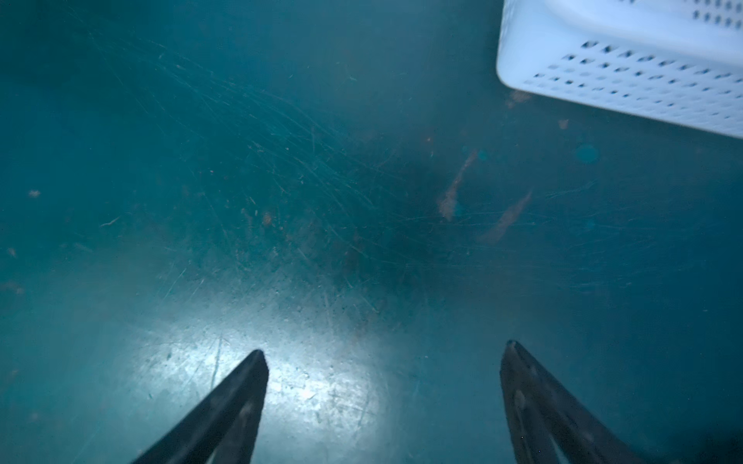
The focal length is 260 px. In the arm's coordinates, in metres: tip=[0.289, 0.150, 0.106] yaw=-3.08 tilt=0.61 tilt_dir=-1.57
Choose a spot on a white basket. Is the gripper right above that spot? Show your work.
White basket: at (648, 58)
Spot straight below the gripper: (362, 313)
Error right in the picture ≈ 0.156 m
Error up in the picture ≈ 0.139 m
Picture right, in the arm's axes = (cos(yaw), sin(yaw)) = (cos(-3.08), sin(-3.08)) = (-0.998, -0.062)
Picture up, in the arm's axes = (-sin(yaw), cos(yaw)) = (0.062, -0.998)
Move = error right × picture right + error up × picture up = 0.156 × (-0.998, -0.062) + 0.139 × (0.062, -0.998) = (-0.147, -0.148) m
New position = tip + move = (0.289, 0.150) + (-0.147, -0.148) = (0.142, 0.002) m
Length of the move = √((-0.147)² + (-0.148)²) = 0.209 m
Lined up (within 0.02 m)? 0.209 ≥ 0.02, so no
